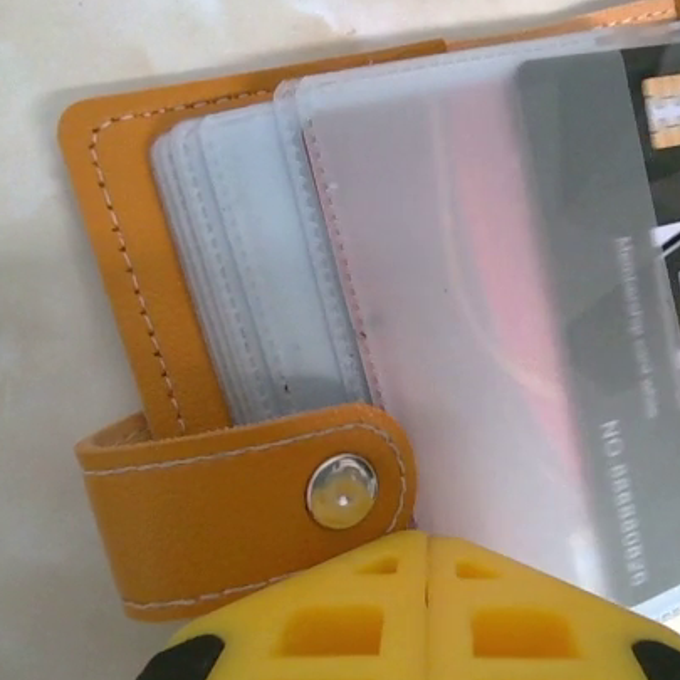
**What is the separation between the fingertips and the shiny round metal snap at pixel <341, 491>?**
Something like 2.2cm.

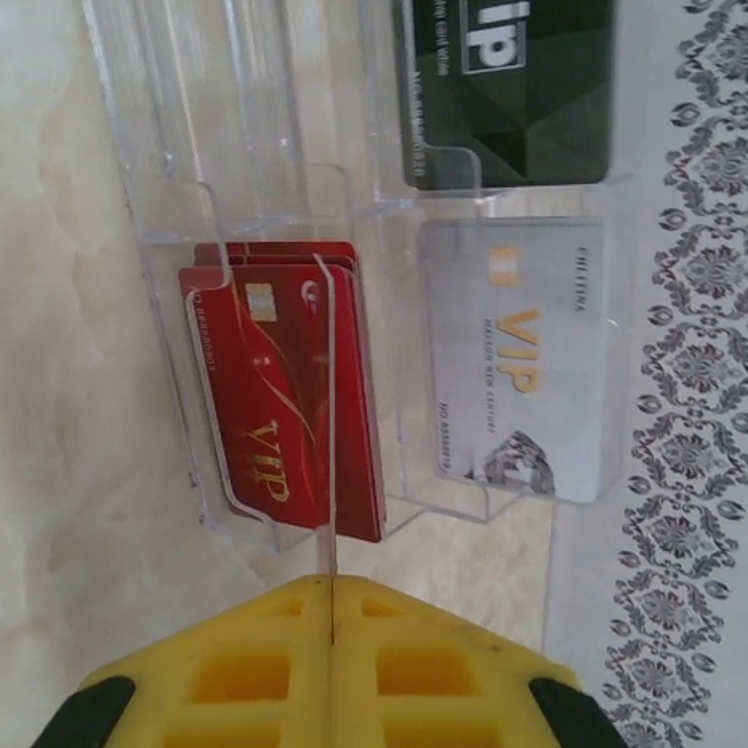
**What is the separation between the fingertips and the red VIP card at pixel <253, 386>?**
Something like 9.6cm.

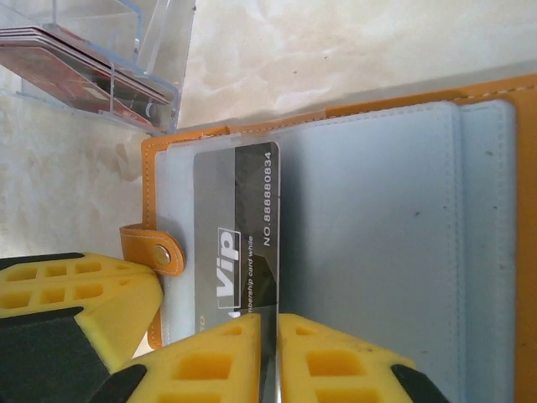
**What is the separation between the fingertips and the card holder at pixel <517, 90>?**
Something like 8.5cm.

